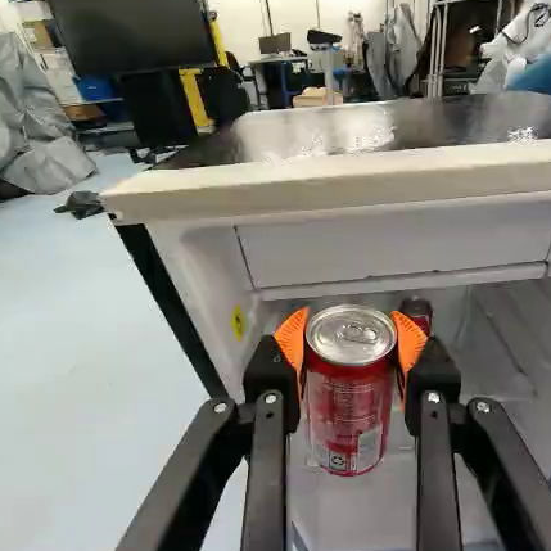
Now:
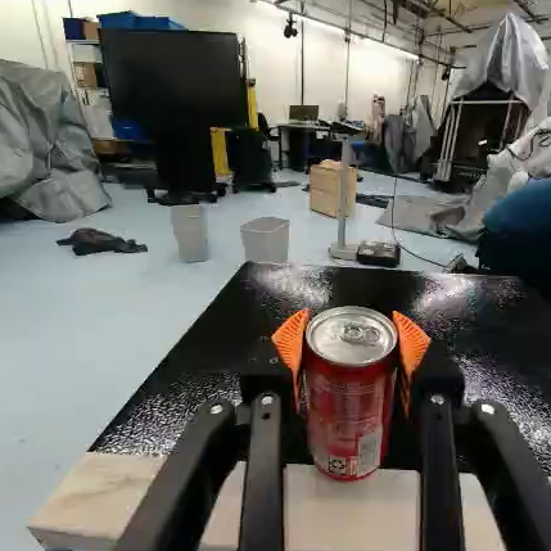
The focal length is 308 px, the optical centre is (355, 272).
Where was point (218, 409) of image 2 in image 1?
on the gripper
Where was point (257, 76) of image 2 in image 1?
[218, 8]
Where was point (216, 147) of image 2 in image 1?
[190, 93]
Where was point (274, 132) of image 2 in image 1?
[247, 72]
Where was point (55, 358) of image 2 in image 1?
[84, 303]
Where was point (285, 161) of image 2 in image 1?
[265, 104]
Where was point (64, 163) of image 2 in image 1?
[40, 132]
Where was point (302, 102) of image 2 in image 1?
[271, 32]
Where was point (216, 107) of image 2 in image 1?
[180, 49]
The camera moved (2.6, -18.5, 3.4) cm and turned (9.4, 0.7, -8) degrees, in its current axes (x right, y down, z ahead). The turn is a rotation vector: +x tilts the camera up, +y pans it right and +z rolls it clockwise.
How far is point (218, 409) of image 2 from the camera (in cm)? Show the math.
Match in image 1: it moves with the camera, so can't triangulate
Depth by eye: about 12.4 cm
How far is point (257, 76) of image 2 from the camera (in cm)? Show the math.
Match in image 1: (218, 8)
Lens distortion: small
With the camera's turn undone = (218, 8) rotated by (-9.4, -0.7, 8) degrees = (260, 70)
Parallax in y = 70 - 76 = -6 px, too small to triangulate
Depth by eye: about 620.8 cm
